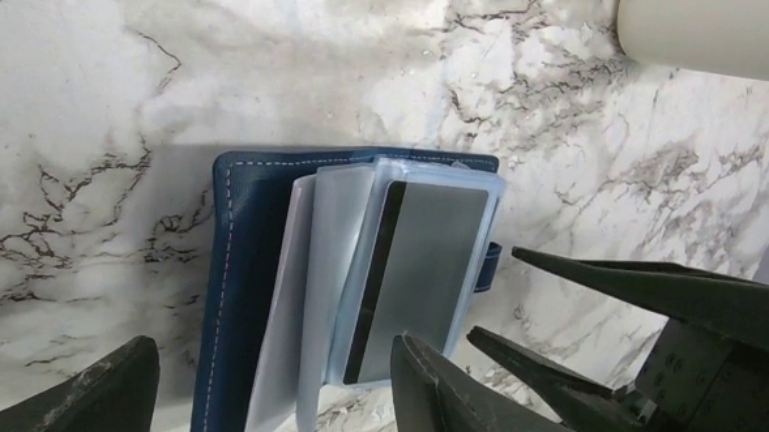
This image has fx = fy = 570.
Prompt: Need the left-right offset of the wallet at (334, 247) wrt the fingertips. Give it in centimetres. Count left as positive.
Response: -1.8

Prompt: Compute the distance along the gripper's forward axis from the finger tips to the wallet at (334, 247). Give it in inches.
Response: 1.9

